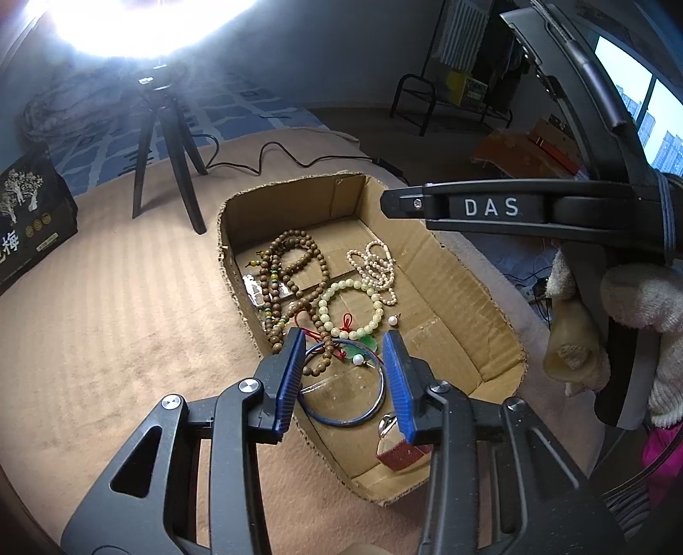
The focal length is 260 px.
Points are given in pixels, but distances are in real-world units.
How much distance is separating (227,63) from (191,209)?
143.6 cm

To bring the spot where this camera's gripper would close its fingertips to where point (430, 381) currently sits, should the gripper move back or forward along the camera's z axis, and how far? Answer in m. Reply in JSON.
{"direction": "back", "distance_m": 0.048}

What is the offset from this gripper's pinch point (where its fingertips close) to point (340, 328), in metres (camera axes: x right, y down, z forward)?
(-0.002, 0.016, 0.093)

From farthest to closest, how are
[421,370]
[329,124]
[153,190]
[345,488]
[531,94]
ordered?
[531,94] > [329,124] > [153,190] > [345,488] > [421,370]

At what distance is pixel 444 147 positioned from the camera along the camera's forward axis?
1497 millimetres

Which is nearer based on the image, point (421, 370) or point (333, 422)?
point (421, 370)

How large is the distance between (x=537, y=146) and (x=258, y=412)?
1.932 metres

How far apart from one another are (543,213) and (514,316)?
27.7 cm

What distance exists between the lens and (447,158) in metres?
1.389

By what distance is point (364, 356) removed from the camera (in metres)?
0.209

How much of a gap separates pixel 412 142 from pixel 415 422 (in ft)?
5.341

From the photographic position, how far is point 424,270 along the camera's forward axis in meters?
0.255

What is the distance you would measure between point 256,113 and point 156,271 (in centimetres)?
53.2

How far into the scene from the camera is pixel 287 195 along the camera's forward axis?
25.5 centimetres

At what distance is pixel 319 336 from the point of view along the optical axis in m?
0.216

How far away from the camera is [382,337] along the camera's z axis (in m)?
0.228

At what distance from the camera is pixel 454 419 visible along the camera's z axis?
0.202ft

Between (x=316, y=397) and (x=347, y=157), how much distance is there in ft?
1.285

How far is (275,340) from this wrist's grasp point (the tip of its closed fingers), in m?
0.072

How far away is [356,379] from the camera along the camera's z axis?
7.76 inches

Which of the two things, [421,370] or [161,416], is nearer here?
[161,416]

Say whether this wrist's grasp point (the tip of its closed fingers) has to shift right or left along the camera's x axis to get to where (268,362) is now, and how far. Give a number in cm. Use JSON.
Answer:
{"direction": "left", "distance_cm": 2.8}

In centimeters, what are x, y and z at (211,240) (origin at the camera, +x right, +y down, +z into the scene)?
(-14.9, -3.4, 27.3)

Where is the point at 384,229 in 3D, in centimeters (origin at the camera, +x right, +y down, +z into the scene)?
(4.7, -4.5, 28.8)

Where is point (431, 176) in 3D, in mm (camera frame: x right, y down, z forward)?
(435, -451, 1174)

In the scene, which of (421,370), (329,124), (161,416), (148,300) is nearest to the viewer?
(161,416)

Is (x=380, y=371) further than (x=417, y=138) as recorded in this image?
No
